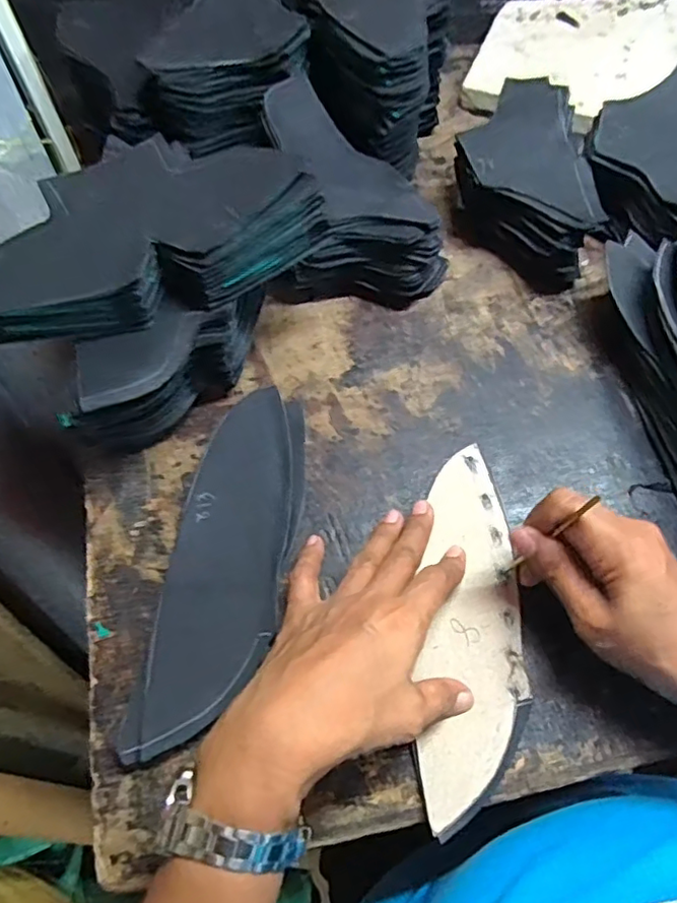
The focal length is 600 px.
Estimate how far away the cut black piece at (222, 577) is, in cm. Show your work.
Opposite edges: (268, 388), (161, 758)
True size ≈ 22.7 cm
Size in the image = √((268 − 161)² + (758 − 388)²) = 385 px
Depth = focal length × true size ÷ size in the image = 600 × 22.7 ÷ 385 = 35.4 cm
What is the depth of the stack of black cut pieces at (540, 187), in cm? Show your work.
Opposite edges: (504, 82), (569, 289)
True size ≈ 16.1 cm
Size in the image = √((569 − 504)² + (289 − 82)²) = 217 px
Depth = focal length × true size ÷ size in the image = 600 × 16.1 ÷ 217 = 44.5 cm
